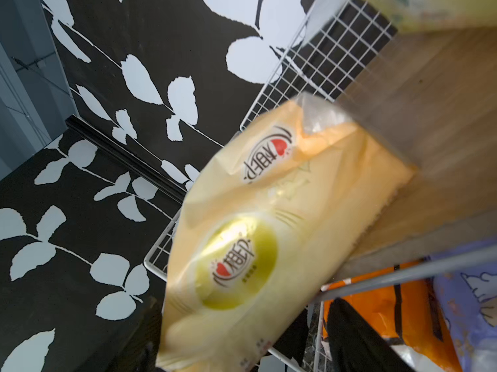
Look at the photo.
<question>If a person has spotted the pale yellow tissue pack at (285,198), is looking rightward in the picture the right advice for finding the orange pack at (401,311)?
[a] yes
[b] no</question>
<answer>[a] yes</answer>
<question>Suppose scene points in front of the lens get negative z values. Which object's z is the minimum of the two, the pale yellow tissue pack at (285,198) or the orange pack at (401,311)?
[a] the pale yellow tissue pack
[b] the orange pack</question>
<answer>[b] the orange pack</answer>
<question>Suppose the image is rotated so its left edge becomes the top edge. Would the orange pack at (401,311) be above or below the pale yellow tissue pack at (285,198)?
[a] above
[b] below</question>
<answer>[b] below</answer>
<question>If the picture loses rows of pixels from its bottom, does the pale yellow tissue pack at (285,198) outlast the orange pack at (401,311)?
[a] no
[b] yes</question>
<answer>[b] yes</answer>
